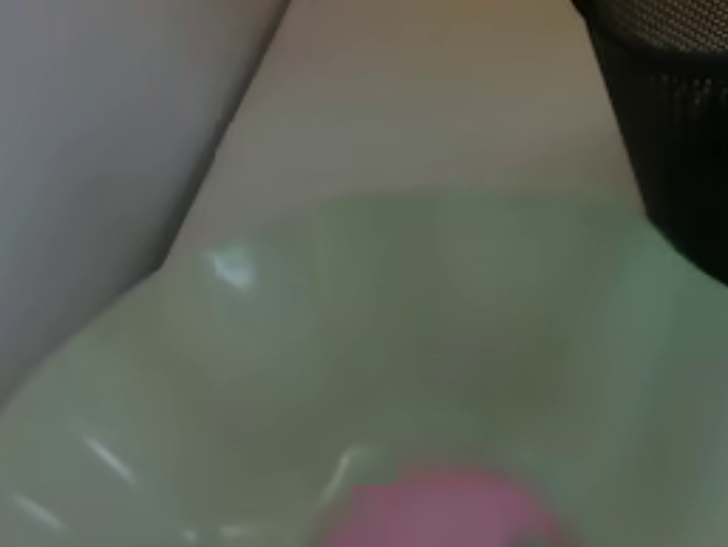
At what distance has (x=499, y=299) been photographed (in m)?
0.435

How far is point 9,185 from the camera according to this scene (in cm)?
46.7

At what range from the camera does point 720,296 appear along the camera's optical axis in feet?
1.279

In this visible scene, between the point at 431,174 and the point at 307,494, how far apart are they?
0.110m

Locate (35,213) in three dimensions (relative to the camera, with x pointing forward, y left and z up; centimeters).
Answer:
(47.8, 8.7, 1.6)

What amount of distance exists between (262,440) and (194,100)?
0.133 m

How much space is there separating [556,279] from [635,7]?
0.230 ft

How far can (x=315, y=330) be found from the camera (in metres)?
0.449

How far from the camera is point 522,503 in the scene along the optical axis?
394 millimetres

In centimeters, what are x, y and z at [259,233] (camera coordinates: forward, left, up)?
(44.7, 2.7, 1.0)

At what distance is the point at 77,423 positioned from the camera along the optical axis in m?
0.439

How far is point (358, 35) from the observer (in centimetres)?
56.0

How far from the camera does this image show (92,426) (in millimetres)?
440

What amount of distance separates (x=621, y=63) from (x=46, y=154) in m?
0.173

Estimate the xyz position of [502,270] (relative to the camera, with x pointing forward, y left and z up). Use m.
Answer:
(0.432, -0.035, 0.001)

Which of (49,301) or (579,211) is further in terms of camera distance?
(49,301)

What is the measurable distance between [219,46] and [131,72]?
48 mm

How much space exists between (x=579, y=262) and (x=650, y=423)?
0.043 m

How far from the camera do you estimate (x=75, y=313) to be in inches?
19.61
